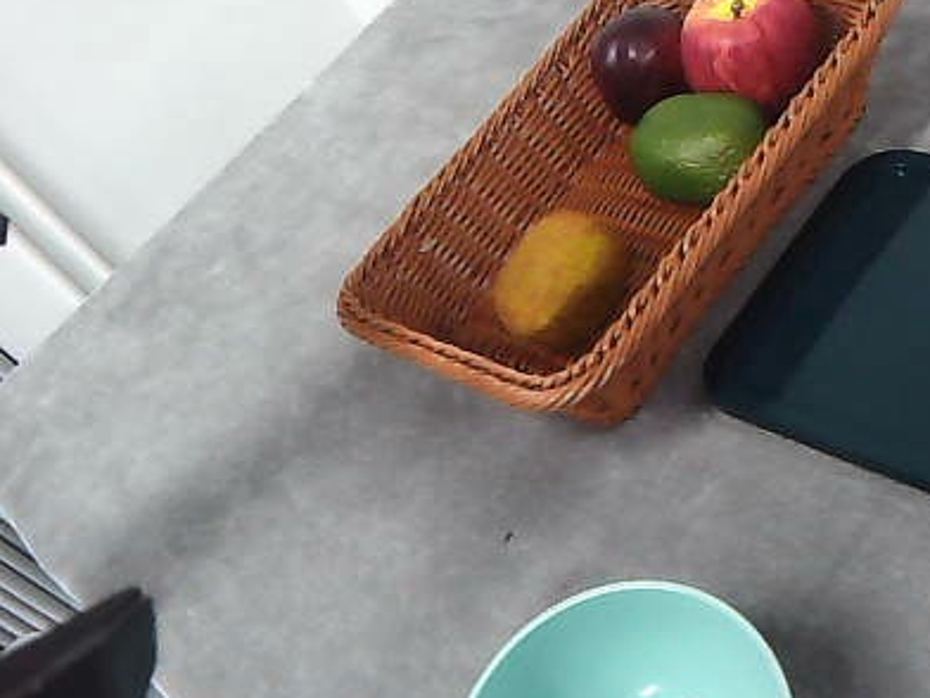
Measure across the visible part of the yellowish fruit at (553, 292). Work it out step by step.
Physical span ≈ 7.2 cm
Edges: (519, 342), (605, 219)
Span in the image = √((605 - 519)² + (342 - 219)²) = 150 px
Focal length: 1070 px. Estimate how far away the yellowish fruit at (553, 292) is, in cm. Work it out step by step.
Distance from the camera = focal length × physical span / span in the image = 1070 × 7.2 / 150 = 51.4 cm
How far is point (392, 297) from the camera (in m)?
0.570
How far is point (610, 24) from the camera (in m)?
0.585
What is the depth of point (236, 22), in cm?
150.5
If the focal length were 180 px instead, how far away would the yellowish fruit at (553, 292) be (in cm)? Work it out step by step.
Distance from the camera = focal length × physical span / span in the image = 180 × 7.2 / 150 = 8.6 cm
